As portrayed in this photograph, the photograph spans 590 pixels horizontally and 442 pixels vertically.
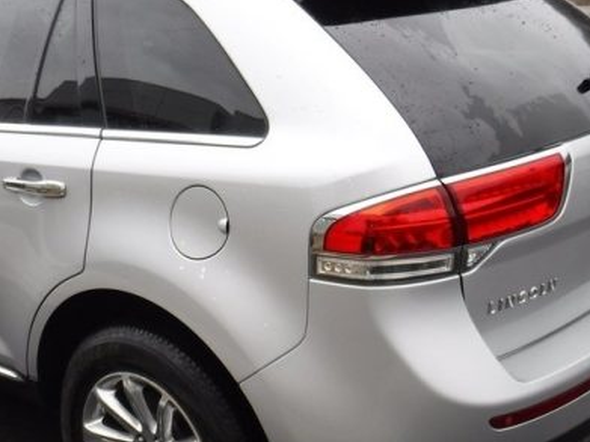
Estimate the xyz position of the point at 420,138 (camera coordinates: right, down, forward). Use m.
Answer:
(0.29, -0.20, 2.24)

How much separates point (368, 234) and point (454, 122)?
1.28ft

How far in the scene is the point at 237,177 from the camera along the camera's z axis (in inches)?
91.3

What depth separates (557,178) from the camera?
2378 mm

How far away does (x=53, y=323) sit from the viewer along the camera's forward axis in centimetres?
281

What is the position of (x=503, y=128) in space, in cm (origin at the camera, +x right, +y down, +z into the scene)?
(51, -23, 237)

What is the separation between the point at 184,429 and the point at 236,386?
248 millimetres

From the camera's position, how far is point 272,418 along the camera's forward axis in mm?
2293

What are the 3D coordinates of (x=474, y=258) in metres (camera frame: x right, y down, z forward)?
(0.42, 0.09, 2.22)

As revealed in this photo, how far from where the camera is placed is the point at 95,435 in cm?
276

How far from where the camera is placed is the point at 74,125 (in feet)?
9.09

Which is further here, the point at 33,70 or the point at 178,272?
the point at 33,70

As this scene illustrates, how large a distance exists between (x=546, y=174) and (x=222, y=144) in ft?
2.66

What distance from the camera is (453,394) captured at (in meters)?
2.17

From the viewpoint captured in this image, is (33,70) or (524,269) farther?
(33,70)

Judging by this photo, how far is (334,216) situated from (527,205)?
1.61 feet

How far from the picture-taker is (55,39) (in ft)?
9.60

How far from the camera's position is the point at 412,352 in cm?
215

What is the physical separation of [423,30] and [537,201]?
56 centimetres

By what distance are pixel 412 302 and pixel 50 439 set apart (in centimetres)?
200
